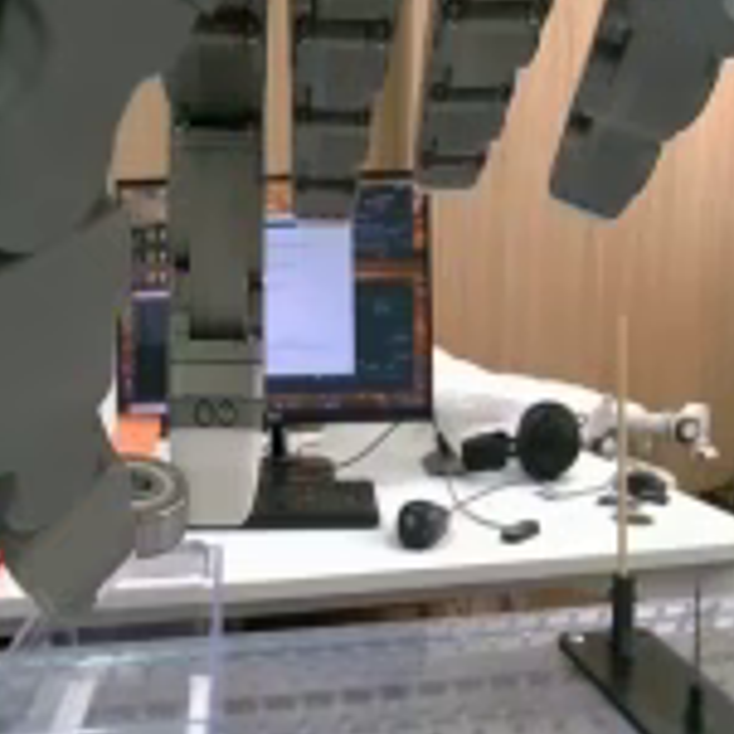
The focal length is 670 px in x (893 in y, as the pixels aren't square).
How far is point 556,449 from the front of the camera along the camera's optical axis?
113.7 centimetres

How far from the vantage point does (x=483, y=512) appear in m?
0.987

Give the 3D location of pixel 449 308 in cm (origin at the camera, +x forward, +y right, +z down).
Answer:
(265.5, 31.7, -16.7)

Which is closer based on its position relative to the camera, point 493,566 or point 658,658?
point 658,658

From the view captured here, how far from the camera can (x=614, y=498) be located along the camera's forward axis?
3.449ft

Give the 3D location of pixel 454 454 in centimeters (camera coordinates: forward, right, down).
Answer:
(124.1, 15.9, 12.3)

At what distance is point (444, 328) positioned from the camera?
104.48 inches

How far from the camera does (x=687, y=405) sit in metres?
2.840

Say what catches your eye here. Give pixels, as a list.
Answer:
- bearing (157, 512)

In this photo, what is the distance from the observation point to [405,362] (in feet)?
3.723

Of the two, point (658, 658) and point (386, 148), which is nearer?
point (658, 658)

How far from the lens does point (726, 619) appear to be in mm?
520

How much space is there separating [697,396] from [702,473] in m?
0.267

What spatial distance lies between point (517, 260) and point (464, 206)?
0.277 metres

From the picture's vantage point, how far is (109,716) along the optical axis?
0.377 metres

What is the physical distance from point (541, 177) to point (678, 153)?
634 millimetres

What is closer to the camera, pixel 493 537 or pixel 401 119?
pixel 493 537

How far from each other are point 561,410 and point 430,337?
244 millimetres
